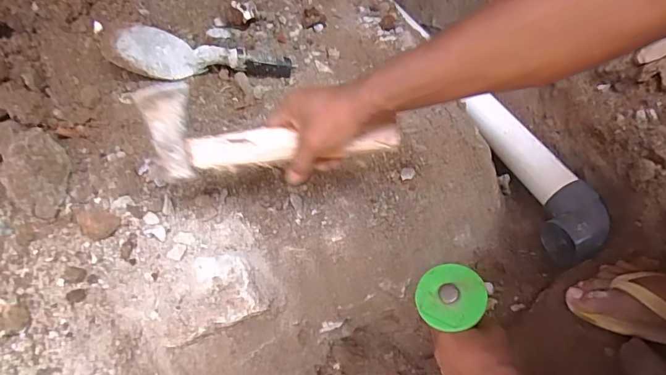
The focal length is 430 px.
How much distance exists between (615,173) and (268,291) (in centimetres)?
65.2

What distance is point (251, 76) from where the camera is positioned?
666 mm

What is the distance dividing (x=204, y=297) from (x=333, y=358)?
0.802 feet

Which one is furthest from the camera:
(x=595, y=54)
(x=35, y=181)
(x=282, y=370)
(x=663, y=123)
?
(x=663, y=123)

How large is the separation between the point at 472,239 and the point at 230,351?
1.398 ft

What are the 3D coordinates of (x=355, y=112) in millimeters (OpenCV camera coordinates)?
(22, -74, 418)

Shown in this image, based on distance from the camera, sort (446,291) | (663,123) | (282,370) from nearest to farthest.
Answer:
(446,291)
(282,370)
(663,123)

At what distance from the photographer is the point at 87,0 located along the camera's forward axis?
61.8 cm

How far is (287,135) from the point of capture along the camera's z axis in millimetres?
470

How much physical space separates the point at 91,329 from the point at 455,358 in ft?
1.369

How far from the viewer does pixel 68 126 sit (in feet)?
1.949

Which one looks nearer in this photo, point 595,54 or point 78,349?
point 595,54

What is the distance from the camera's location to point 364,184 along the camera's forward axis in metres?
0.662

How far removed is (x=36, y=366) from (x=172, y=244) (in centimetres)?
19.6

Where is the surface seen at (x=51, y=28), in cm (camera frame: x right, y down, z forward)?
(-41.6, -23.4, 62.9)

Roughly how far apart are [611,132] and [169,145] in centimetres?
75.9

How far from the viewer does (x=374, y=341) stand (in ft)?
2.333

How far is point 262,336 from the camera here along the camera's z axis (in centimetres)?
57.4

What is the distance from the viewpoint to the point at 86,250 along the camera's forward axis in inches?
21.07

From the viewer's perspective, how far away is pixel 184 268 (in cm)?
53.1

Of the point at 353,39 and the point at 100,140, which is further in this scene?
the point at 353,39

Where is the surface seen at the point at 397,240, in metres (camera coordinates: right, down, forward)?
(0.098, 0.080, 0.645)

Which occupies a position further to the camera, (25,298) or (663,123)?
(663,123)
